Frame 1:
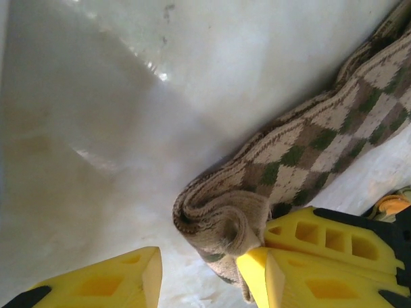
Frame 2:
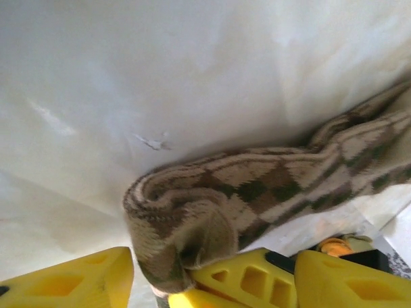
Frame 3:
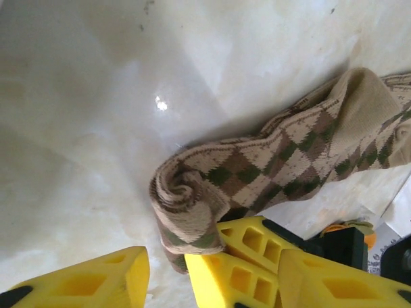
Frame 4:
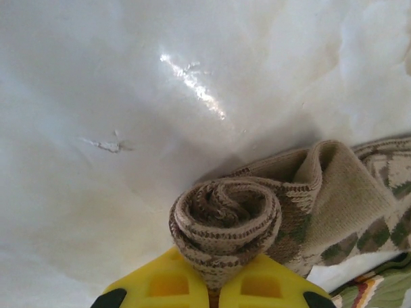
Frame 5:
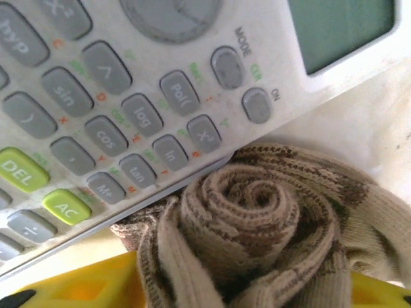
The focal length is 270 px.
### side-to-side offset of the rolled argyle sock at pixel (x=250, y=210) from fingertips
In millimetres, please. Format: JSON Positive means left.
{"left_mm": -10}

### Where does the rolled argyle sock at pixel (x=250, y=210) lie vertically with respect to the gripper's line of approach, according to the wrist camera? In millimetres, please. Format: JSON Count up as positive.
{"up_mm": 29}

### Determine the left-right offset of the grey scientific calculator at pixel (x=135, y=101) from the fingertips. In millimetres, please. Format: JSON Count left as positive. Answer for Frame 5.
{"left_mm": 17}

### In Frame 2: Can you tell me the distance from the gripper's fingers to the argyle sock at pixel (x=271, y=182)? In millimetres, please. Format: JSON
{"value_mm": 36}

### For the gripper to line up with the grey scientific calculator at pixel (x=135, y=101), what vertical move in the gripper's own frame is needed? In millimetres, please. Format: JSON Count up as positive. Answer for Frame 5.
{"up_mm": 59}

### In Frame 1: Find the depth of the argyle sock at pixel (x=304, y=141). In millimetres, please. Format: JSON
{"value_mm": 110}

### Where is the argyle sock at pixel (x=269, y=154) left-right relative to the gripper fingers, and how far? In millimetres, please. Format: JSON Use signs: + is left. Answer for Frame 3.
{"left_mm": -28}

